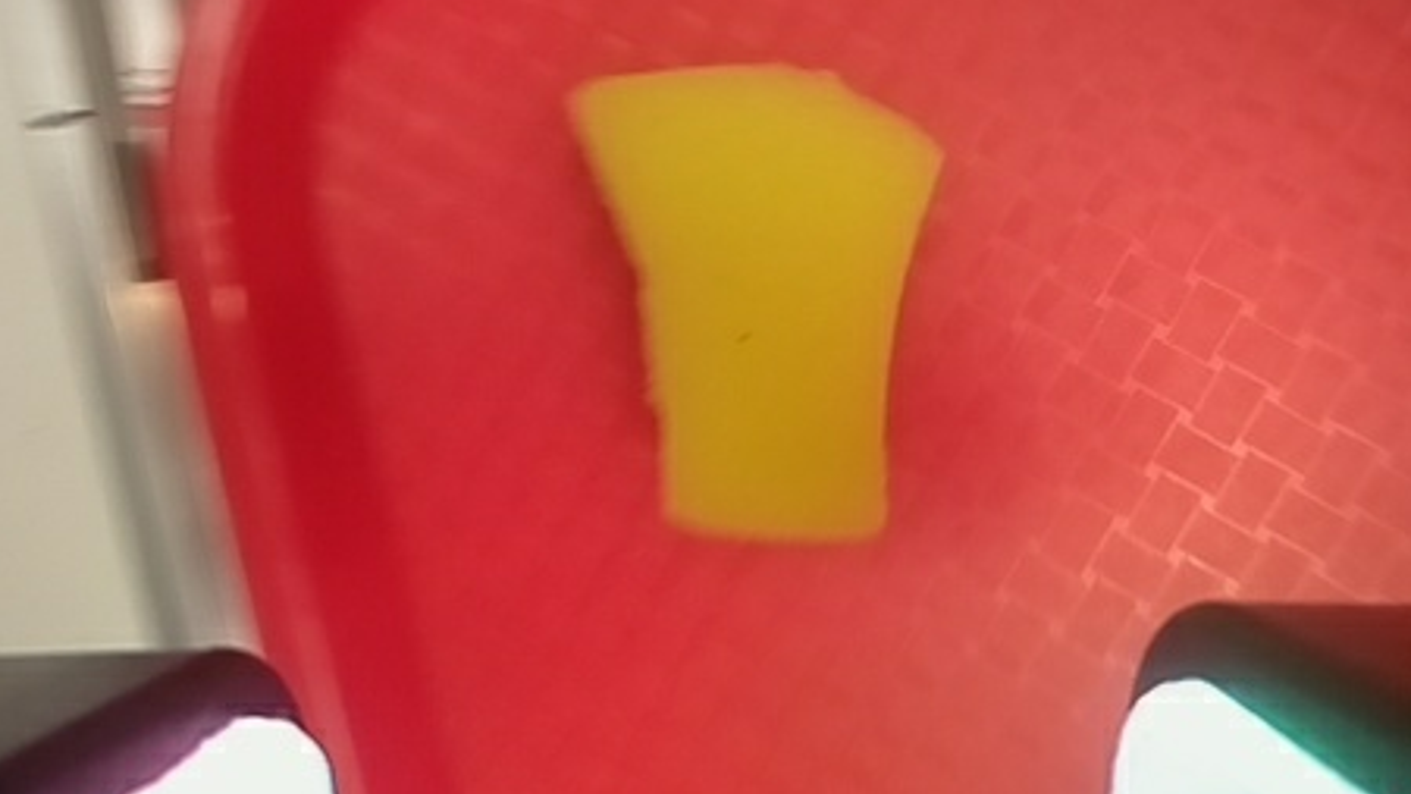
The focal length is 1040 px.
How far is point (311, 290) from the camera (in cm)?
17.4
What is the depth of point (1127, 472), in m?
0.160
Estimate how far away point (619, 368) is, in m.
0.172
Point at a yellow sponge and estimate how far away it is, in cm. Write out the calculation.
Pixel: (760, 305)
Endpoints: (755, 64), (755, 541)
Size in the image = 541 - 64 = 477 px
True size ≈ 7.7 cm
Depth = focal length × true size / size in the image = 1040 × 7.7 / 477 = 16.8 cm
